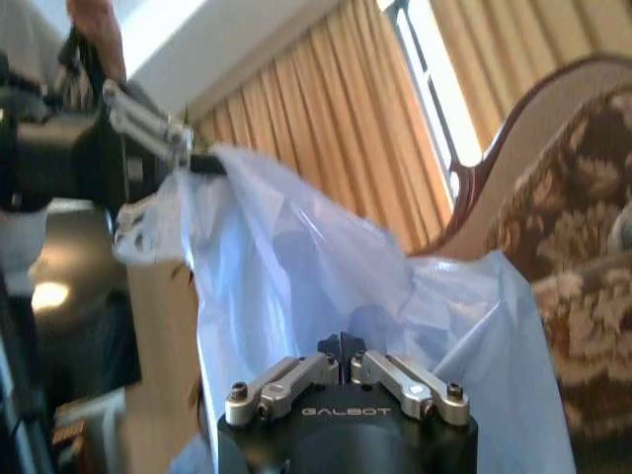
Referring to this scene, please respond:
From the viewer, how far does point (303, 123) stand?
265.3cm

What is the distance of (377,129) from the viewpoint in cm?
237.7

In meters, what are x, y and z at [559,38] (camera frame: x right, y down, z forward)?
(1.500, -0.972, 1.994)

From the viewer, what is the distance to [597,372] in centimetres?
58.7

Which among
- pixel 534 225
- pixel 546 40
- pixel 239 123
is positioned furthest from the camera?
pixel 239 123

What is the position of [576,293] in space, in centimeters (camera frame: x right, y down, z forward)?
(52.0, 7.4, 64.7)

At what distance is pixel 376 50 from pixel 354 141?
531 millimetres

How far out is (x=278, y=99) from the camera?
2754 millimetres

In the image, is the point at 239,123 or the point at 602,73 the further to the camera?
the point at 239,123

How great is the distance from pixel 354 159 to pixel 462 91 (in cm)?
82.3

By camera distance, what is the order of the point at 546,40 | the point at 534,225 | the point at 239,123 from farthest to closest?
the point at 239,123, the point at 546,40, the point at 534,225

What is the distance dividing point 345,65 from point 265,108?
0.755 m

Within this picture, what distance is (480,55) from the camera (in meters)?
2.162

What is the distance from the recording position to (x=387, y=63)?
7.746 feet

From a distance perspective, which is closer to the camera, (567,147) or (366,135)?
(567,147)

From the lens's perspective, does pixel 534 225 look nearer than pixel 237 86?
Yes

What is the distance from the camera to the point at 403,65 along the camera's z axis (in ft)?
7.561

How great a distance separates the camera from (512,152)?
1.555 m

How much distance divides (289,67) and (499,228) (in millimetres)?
2046

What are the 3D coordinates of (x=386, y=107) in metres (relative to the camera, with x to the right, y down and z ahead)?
(0.490, -0.757, 2.349)

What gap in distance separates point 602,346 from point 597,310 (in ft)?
0.167

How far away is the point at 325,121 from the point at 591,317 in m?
2.184

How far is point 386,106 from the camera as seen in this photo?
7.708 feet
